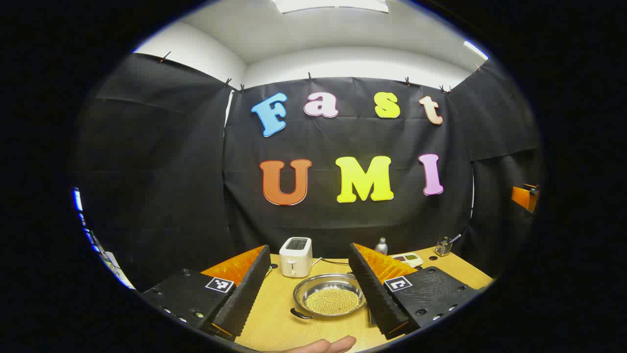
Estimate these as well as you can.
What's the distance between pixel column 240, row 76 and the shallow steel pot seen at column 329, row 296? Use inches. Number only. 82.0
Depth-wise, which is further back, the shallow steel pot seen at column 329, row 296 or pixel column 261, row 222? pixel column 261, row 222
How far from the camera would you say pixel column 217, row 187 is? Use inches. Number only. 31.8
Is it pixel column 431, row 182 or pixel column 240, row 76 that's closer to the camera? pixel column 431, row 182
